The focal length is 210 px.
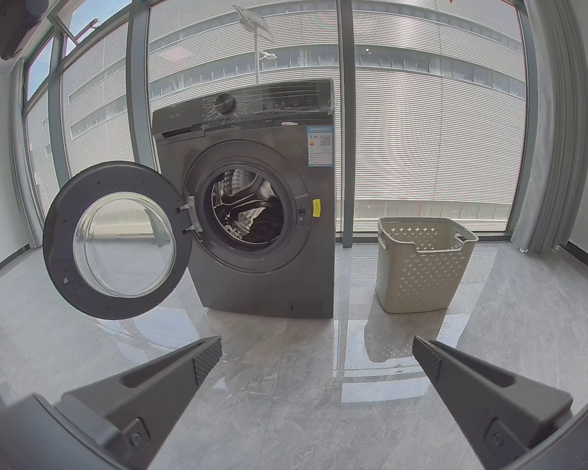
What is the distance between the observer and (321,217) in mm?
605

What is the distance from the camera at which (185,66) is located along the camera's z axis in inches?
42.17

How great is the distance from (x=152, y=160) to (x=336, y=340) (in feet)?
5.695

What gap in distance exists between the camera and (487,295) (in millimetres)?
752

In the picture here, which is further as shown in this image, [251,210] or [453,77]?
[453,77]

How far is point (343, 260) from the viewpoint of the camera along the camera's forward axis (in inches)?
47.48

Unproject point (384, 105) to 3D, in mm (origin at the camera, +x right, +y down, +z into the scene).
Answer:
(516, -769, 1015)

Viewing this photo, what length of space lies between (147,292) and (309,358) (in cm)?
57.5

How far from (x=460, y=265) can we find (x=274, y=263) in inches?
27.75

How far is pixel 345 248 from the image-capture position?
52.76 inches

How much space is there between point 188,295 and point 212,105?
2.938 ft

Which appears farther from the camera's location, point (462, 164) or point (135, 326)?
point (462, 164)

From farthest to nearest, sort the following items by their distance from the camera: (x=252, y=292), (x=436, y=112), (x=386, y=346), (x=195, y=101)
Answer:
1. (x=436, y=112)
2. (x=252, y=292)
3. (x=386, y=346)
4. (x=195, y=101)

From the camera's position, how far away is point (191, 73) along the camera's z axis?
1.089 meters

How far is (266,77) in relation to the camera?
106.5 centimetres

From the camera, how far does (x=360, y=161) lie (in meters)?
1.192

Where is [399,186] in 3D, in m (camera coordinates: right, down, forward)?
(0.692, -0.324, 1.229)

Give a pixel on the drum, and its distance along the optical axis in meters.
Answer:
(225, 187), 0.648 meters
